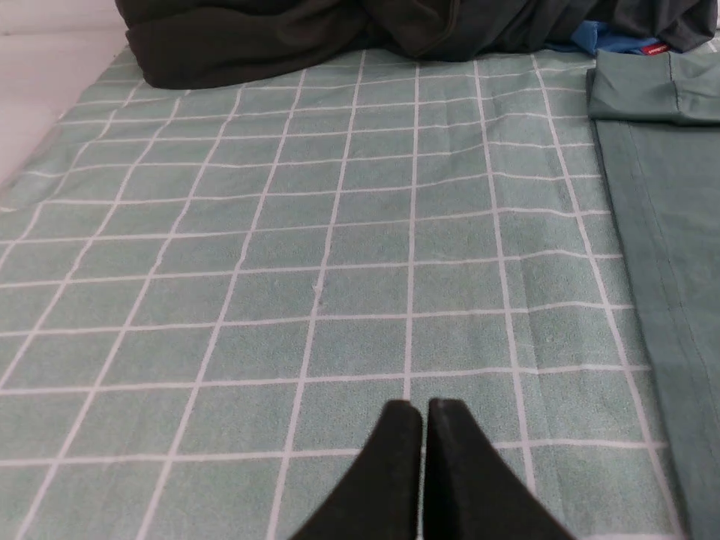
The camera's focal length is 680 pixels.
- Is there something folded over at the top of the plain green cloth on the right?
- Yes, a folded flap of cloth.
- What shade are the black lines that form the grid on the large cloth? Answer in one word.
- White
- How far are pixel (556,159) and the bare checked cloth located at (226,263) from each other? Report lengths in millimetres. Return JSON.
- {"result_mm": 215}
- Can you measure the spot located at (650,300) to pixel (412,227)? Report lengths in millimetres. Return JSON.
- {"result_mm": 135}
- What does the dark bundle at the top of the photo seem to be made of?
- It seems to be made of fabric.
